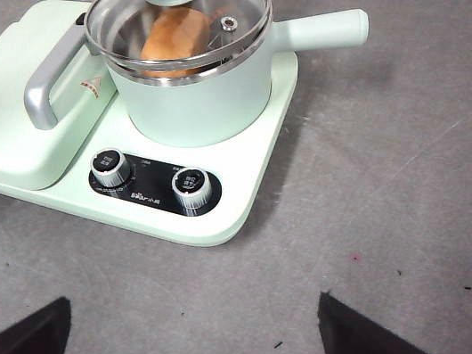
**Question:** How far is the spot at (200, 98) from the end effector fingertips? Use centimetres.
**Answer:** Roughly 25.2 centimetres

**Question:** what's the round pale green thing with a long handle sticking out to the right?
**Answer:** a cooking pot

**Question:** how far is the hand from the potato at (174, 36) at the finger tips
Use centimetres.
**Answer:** Roughly 29.4 centimetres

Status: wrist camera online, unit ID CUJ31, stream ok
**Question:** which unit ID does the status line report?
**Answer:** The unit ID is CUJ31.

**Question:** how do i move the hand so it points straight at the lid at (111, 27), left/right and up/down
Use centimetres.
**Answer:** Left: 7.6 centimetres, up: 9.7 centimetres

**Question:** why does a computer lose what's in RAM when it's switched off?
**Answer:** Ordinary RAM is volatile, so it needs constant power to keep its data.

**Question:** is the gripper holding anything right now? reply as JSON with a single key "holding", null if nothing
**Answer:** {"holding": null}

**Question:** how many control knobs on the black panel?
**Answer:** two knobs

